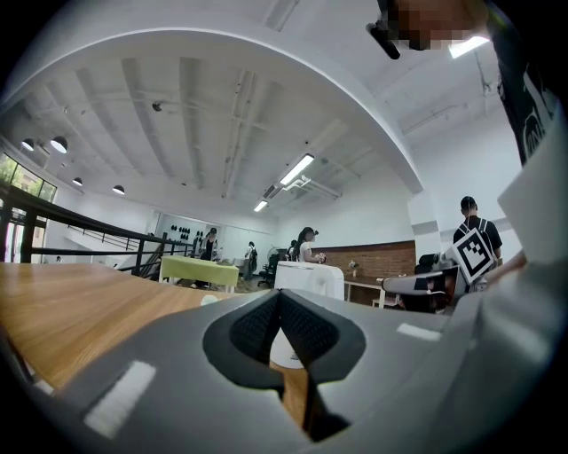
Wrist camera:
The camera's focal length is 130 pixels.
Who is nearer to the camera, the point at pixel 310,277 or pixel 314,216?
the point at pixel 310,277

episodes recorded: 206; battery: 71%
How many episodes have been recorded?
206 episodes have been recorded.

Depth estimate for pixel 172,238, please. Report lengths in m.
5.73 m

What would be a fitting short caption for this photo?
Gripper's view of a busy workspace

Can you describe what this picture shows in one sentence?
A fisheye view past a gripper's dark fingertips shows a bright, white-ceilinged room with tables and several people standing around.

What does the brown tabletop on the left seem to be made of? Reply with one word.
Wood

